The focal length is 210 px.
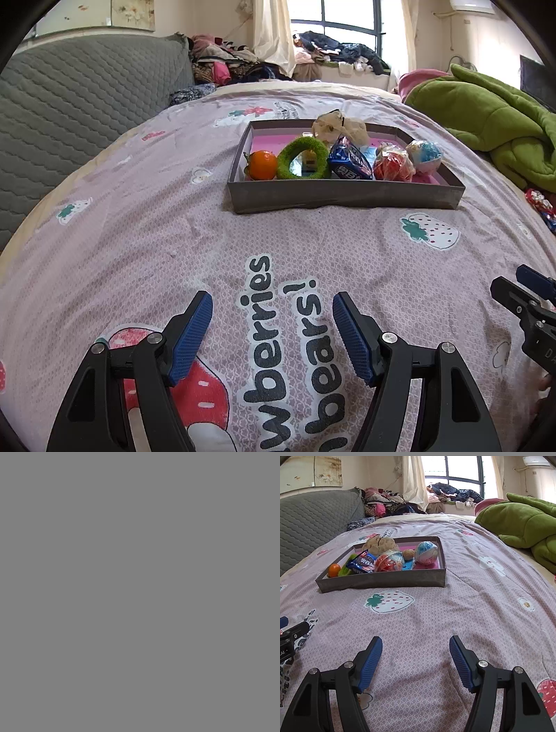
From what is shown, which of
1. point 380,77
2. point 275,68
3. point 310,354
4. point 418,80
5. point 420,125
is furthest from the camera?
point 380,77

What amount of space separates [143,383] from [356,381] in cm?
10.1

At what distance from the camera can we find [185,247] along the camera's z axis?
0.18 metres

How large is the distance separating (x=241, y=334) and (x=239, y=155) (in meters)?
0.22

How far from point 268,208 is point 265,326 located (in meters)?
0.12

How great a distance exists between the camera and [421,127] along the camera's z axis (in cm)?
44.9

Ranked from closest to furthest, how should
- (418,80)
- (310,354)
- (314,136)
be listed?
(310,354)
(314,136)
(418,80)

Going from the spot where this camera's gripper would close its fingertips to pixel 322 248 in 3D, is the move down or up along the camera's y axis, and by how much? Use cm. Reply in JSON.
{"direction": "up", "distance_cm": 2.7}

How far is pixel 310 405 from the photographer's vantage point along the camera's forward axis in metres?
0.09

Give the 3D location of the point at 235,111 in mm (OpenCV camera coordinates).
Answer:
(-108, -350, 511)

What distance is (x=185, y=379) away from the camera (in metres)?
0.10

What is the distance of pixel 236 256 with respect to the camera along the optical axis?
17.3 cm

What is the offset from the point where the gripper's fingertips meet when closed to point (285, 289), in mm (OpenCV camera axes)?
(8, 1, 18)

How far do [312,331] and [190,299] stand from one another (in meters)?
0.09

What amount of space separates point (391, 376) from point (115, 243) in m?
0.24

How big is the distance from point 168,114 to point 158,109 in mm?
403

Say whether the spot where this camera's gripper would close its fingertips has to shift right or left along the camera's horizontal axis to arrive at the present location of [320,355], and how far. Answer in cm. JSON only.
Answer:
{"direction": "right", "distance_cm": 2.7}

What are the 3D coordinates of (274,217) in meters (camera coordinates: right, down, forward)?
(0.000, -0.020, 0.208)

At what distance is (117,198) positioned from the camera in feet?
0.79

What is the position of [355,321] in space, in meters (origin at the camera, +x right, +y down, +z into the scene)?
(0.036, 0.037, 0.087)

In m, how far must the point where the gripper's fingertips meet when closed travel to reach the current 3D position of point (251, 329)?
0.03

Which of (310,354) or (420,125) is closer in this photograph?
(310,354)

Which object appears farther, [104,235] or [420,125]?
[420,125]

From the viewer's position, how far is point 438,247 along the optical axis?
15.6 cm

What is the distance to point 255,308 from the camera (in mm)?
139

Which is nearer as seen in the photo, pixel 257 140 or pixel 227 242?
pixel 227 242

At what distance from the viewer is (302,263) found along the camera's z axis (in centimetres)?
16.4
